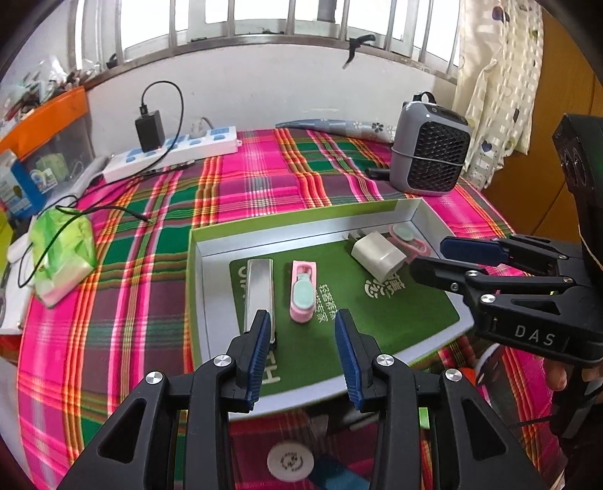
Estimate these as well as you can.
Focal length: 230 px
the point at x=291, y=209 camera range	10.0 inches
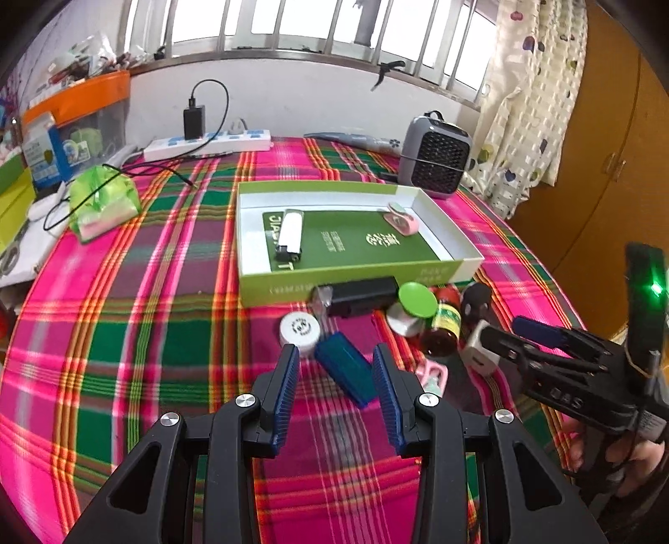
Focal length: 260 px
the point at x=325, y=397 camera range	6.1 inches
